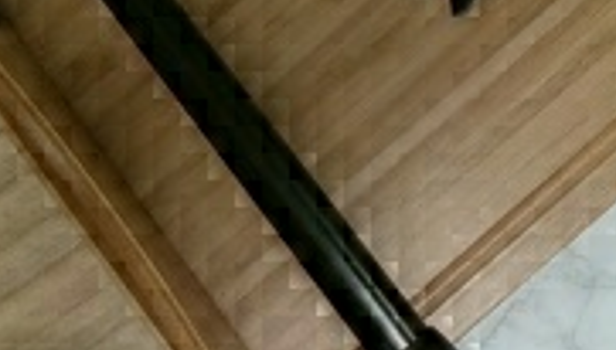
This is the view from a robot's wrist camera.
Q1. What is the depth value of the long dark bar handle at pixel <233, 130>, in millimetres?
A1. 364 millimetres

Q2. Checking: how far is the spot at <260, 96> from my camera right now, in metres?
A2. 0.439 metres

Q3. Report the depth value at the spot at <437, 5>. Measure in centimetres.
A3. 44.1 centimetres

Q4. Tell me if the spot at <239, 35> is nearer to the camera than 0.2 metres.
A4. no

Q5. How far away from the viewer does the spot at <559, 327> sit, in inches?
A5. 17.4 inches

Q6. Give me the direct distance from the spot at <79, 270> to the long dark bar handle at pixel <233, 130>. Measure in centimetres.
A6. 10.0 centimetres

